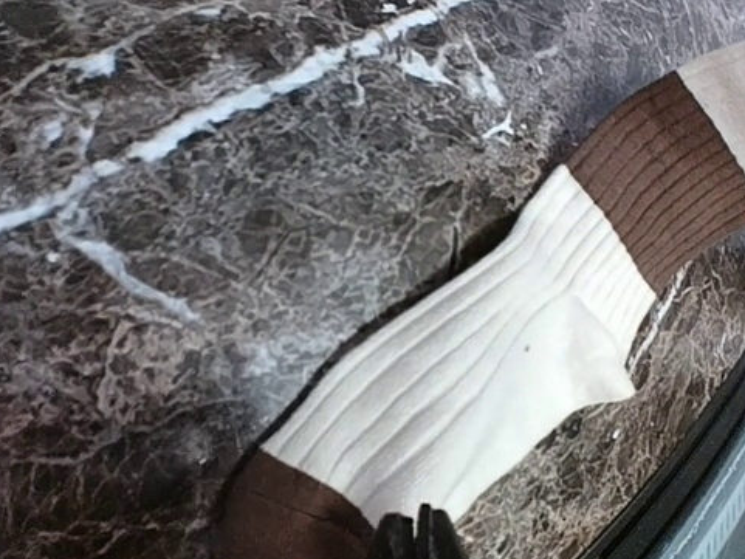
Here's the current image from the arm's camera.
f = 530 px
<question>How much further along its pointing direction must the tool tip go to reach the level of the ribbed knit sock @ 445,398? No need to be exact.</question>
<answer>About 52 millimeters, forward only.</answer>
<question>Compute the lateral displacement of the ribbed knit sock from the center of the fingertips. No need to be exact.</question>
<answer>Probably 9 millimeters to the right.</answer>
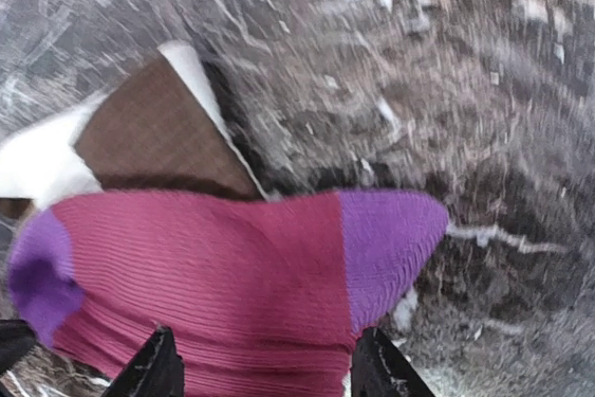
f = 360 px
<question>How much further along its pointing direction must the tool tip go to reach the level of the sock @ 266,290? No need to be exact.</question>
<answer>About 33 millimeters, forward only.</answer>
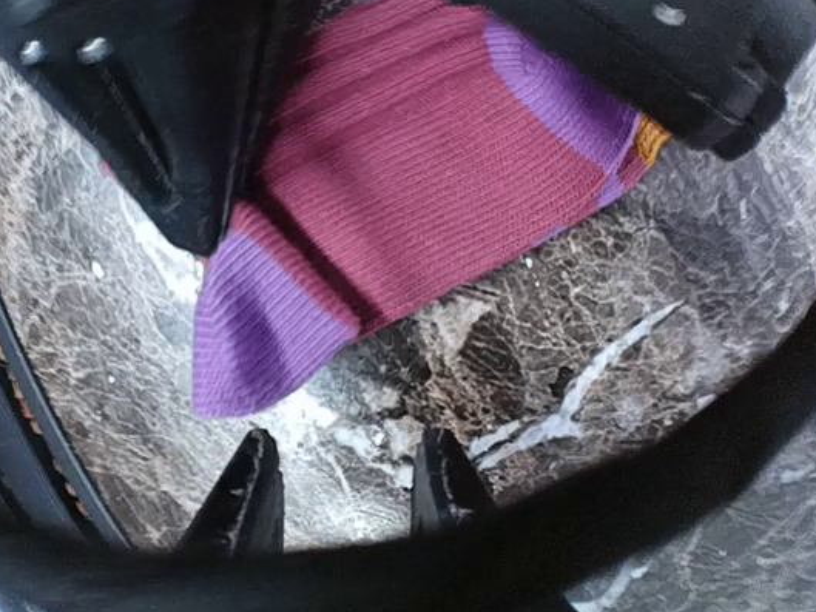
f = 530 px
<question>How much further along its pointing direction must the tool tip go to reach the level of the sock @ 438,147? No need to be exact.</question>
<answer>About 72 millimeters, forward only.</answer>
